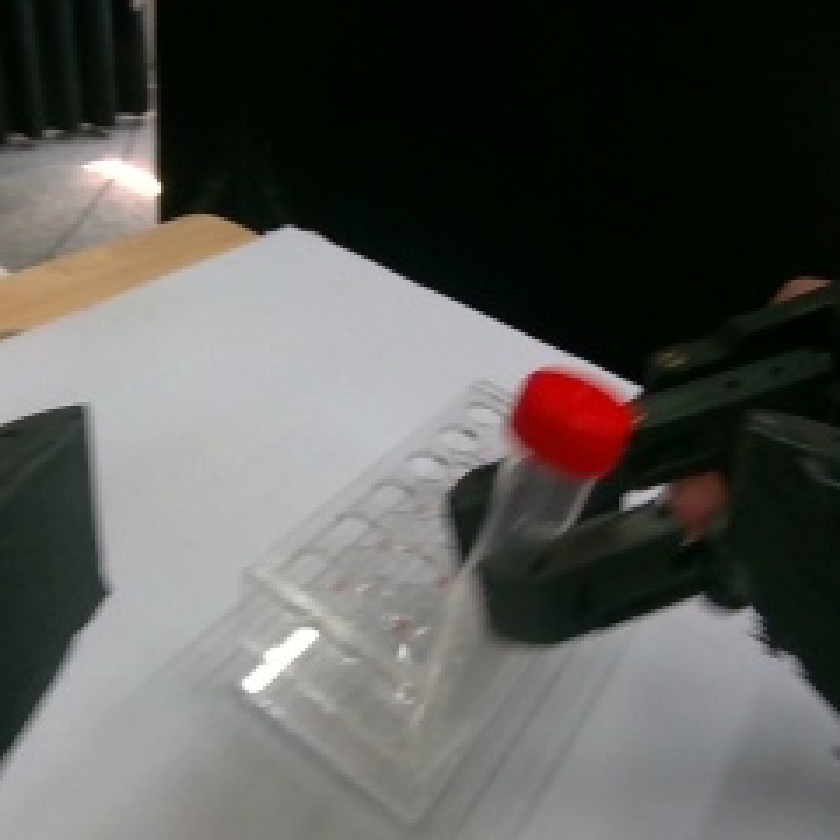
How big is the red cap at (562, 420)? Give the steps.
Real size ≈ 2.0 cm
Edge pixels: (520, 399), (620, 449)
Size in pixels = √((620 − 520)² + (449 − 399)²) = 112 px
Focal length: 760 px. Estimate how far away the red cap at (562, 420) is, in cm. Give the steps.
Depth = focal length × real size / size in pixels = 760 × 2.0 / 112 = 13.6 cm
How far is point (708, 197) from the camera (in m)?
1.004
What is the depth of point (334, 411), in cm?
43.4
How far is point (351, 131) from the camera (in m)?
1.388
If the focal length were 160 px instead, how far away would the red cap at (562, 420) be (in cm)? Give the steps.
Depth = focal length × real size / size in pixels = 160 × 2.0 / 112 = 2.9 cm
